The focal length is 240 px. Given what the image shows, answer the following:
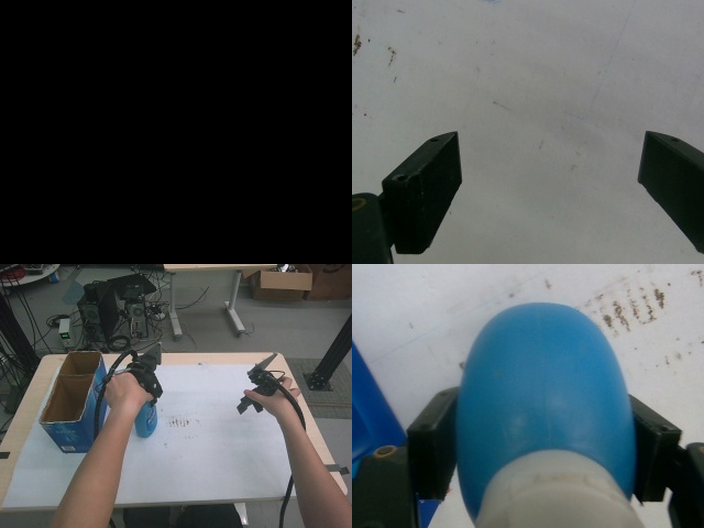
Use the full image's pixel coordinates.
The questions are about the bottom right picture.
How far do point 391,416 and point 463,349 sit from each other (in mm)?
96

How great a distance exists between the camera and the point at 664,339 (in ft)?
0.721

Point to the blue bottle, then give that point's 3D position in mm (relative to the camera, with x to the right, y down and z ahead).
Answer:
(541, 390), at (4, -1, 71)

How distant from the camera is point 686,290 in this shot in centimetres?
21.0

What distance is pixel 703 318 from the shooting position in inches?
8.52

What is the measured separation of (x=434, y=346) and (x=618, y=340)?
16.5cm

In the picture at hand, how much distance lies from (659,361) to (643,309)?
49 mm

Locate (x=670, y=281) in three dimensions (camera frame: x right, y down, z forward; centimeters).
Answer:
(11.8, -9.5, 20.8)

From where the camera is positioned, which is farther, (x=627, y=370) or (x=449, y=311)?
(x=627, y=370)

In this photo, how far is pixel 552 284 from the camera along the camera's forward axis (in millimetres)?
204

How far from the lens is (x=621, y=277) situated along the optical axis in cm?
20.5

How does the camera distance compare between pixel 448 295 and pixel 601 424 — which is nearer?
pixel 601 424

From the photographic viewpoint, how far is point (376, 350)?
0.693ft

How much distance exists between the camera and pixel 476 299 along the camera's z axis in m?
0.204

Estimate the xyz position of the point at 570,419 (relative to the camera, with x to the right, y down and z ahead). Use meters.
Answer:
(0.012, 0.007, 0.069)

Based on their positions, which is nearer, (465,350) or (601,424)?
(601,424)

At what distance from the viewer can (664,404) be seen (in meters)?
0.235

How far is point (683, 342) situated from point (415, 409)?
0.838 ft
